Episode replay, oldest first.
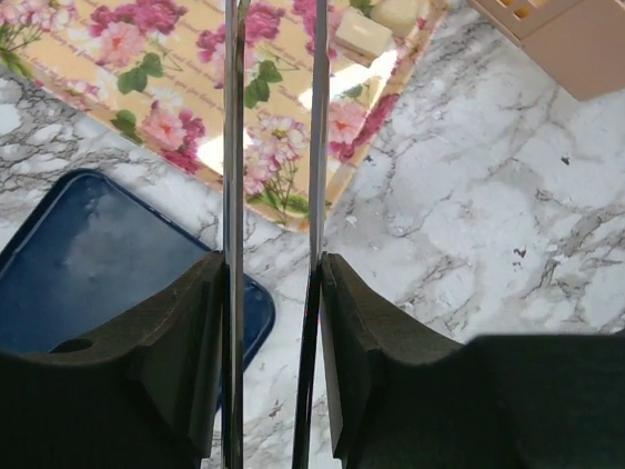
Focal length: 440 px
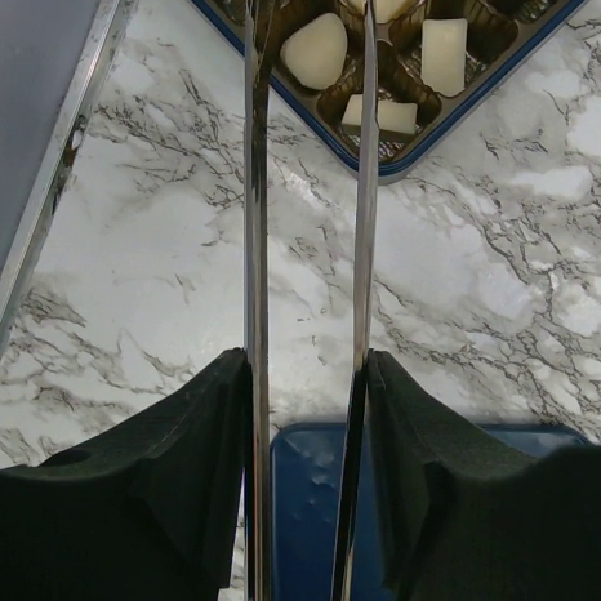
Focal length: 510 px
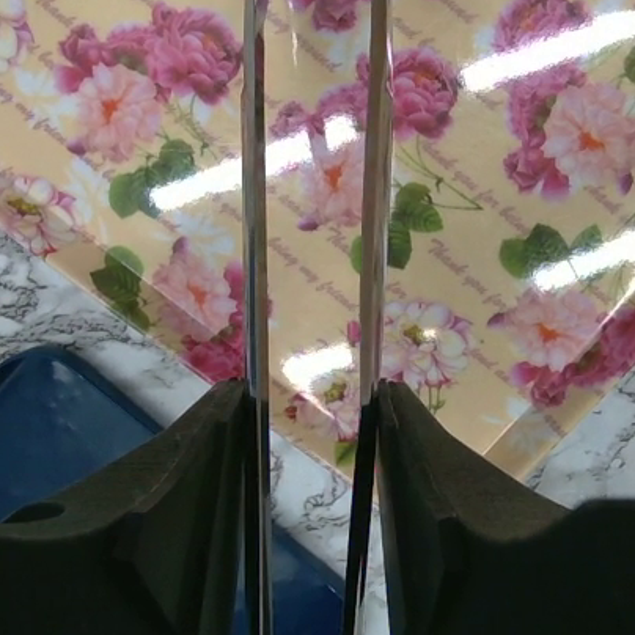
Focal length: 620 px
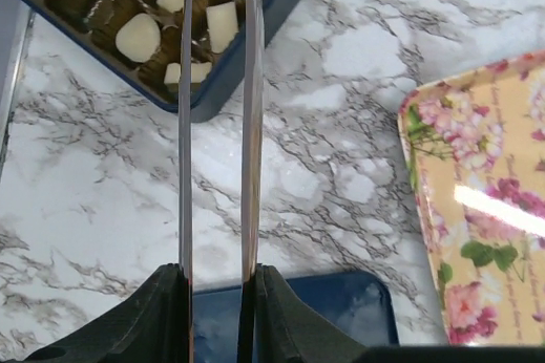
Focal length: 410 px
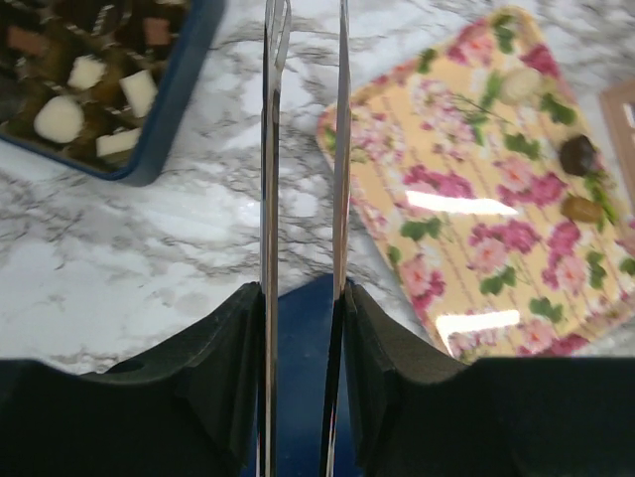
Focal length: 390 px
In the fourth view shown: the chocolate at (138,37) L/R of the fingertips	left
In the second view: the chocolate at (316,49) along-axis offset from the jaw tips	15.4cm
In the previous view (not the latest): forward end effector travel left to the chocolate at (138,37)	21.5cm
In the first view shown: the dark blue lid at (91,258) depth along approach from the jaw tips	9.3cm
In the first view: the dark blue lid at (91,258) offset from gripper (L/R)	left: 14.0cm
